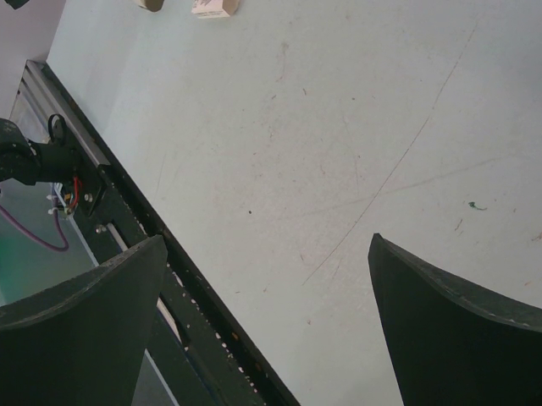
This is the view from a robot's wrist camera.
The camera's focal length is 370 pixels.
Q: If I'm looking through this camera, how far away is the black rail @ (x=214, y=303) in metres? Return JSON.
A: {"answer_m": 0.440}
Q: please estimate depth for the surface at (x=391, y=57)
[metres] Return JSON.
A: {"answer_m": 0.312}
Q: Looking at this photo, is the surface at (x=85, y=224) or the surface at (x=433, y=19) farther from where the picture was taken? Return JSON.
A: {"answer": "surface at (x=85, y=224)"}
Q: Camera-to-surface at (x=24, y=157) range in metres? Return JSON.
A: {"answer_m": 0.514}
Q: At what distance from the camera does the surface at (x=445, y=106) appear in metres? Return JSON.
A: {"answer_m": 0.287}
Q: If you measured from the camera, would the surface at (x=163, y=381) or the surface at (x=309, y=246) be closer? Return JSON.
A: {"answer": "surface at (x=309, y=246)"}
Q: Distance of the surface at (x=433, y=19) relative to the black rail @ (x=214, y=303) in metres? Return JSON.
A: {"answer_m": 0.366}
